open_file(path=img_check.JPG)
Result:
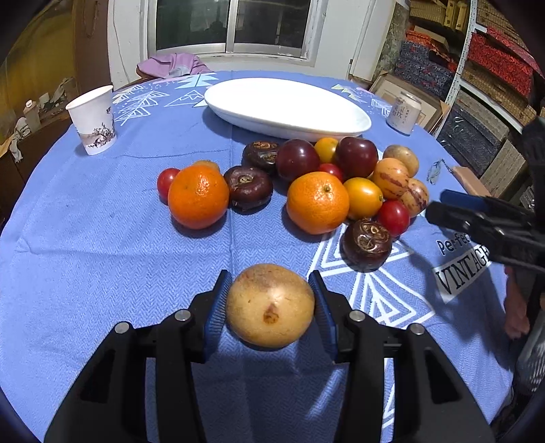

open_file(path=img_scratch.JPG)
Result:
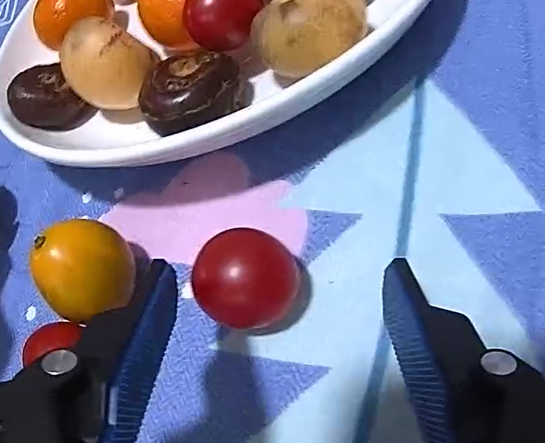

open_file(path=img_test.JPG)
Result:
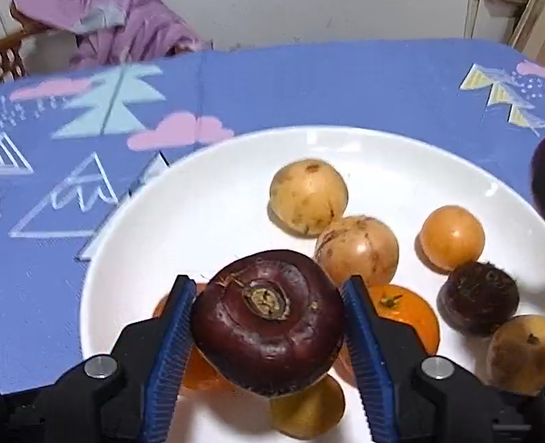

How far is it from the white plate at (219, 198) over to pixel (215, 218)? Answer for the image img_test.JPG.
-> 1.5 cm.
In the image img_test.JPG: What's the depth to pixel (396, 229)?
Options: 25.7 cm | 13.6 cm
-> 25.7 cm
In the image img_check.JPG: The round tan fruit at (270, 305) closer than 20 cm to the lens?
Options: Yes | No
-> Yes
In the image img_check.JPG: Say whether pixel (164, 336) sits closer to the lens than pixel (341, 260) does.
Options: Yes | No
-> Yes
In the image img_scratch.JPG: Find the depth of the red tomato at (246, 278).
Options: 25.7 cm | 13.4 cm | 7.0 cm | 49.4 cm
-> 13.4 cm
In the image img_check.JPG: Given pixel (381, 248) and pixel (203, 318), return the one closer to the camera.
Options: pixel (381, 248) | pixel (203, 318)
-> pixel (203, 318)
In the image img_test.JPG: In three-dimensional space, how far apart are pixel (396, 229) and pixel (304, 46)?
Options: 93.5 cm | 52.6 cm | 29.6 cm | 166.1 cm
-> 29.6 cm
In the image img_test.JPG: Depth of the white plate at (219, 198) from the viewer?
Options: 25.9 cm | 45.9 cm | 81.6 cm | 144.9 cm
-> 25.9 cm
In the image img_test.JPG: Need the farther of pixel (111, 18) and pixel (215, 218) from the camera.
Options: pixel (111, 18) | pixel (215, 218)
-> pixel (111, 18)
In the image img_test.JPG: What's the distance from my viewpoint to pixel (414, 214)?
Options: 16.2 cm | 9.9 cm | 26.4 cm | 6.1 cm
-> 26.4 cm
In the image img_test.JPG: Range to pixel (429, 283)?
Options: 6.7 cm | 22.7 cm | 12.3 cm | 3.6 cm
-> 22.7 cm
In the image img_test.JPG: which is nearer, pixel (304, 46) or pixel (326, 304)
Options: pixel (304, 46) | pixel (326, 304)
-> pixel (326, 304)
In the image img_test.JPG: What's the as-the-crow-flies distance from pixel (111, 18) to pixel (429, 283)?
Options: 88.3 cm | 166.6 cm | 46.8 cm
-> 88.3 cm
